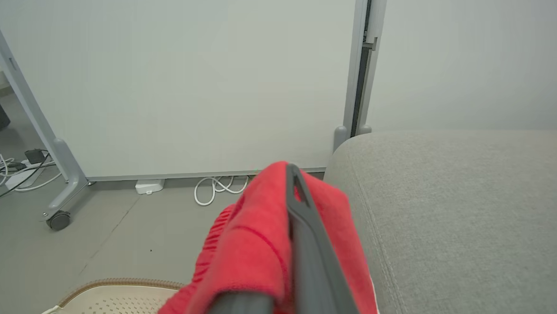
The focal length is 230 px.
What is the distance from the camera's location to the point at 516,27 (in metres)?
0.568

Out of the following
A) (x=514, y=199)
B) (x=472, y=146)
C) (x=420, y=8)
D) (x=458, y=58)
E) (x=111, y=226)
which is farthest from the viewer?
(x=111, y=226)

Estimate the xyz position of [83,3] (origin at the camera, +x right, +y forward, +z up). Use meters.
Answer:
(-0.493, 0.570, 0.387)

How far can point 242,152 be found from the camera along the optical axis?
802mm

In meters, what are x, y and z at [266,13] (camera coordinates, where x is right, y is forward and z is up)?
(-0.030, 0.580, 0.362)

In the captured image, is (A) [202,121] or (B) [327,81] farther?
(A) [202,121]

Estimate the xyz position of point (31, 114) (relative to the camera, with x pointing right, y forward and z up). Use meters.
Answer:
(-0.790, 0.719, 0.136)

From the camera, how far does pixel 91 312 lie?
42.5 cm

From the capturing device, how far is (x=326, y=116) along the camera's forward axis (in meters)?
0.726

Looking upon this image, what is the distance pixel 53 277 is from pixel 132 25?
0.705 m

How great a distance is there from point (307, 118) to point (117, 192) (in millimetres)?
780

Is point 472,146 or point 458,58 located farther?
point 458,58

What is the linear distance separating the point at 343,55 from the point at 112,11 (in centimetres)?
60.9

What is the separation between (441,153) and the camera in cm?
35.9

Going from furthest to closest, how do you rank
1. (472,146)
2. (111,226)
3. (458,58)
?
(111,226), (458,58), (472,146)

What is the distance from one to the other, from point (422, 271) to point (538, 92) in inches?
34.70

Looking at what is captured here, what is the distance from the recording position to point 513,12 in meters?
0.549

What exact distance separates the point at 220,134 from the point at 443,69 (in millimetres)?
702

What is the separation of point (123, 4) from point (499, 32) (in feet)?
3.245

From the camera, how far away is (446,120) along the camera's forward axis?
2.382 feet

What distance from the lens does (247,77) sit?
665mm

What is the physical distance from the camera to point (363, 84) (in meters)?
0.676

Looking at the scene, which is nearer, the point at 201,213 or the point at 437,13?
the point at 437,13
